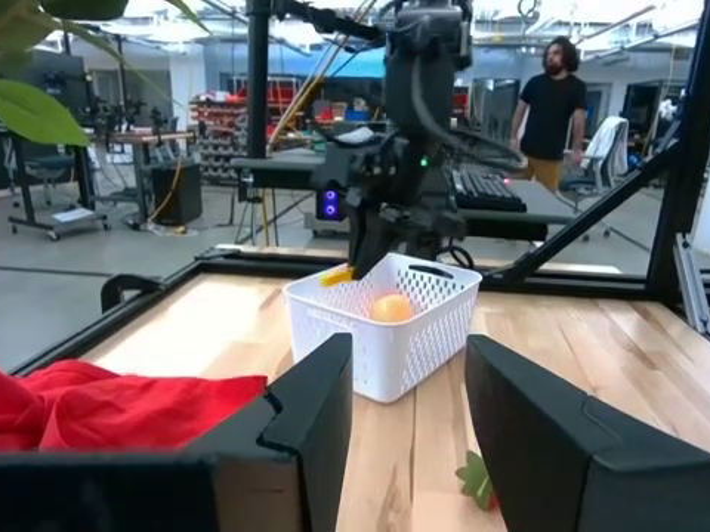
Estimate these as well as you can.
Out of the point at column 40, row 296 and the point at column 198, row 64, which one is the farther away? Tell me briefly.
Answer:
Farther: the point at column 198, row 64
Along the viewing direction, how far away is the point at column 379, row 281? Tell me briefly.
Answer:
23.8 in or so.
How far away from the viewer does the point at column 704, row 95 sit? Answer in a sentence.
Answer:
I'd estimate 24.2 in.
